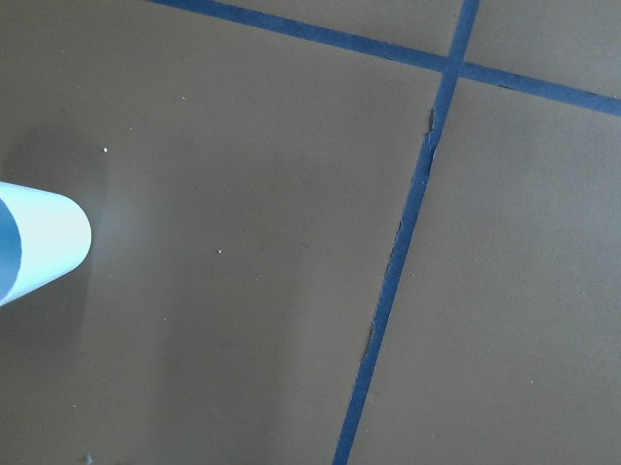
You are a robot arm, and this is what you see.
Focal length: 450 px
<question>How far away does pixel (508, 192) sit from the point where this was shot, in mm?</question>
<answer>293 mm</answer>
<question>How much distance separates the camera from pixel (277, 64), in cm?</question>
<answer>29.6 cm</answer>
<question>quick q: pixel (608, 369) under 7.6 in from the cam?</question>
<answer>no</answer>
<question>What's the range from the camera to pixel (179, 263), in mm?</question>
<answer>311 mm</answer>
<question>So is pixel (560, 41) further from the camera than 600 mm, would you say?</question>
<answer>no</answer>
